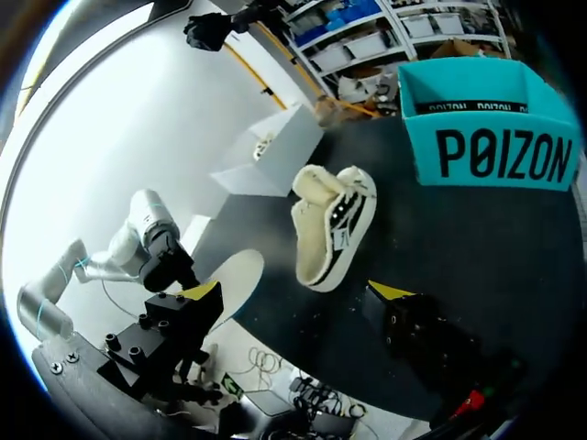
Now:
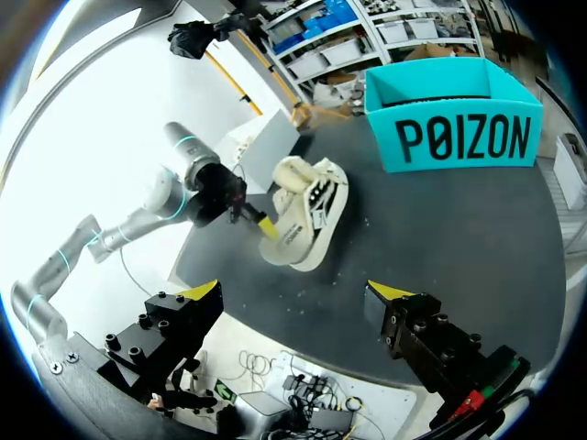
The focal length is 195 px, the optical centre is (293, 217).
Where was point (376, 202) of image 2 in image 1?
[407, 220]
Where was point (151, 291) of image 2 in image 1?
hidden
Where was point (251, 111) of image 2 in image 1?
[273, 104]
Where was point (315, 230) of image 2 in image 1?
[336, 252]
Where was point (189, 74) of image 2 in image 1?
[208, 66]
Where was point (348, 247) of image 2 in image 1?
[372, 270]
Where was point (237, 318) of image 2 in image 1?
[247, 330]
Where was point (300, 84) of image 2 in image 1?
[324, 77]
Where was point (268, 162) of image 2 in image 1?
[288, 163]
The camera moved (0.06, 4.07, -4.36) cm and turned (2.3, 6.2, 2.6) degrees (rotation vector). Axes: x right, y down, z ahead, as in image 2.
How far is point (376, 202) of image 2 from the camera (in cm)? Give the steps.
Same point in image 1: (407, 220)
Lens distortion: too large to triangulate
Depth by eye ≈ 36.6 cm
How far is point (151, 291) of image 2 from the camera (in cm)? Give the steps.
Same point in image 1: hidden, so can't triangulate
Depth by eye ≈ 126.0 cm
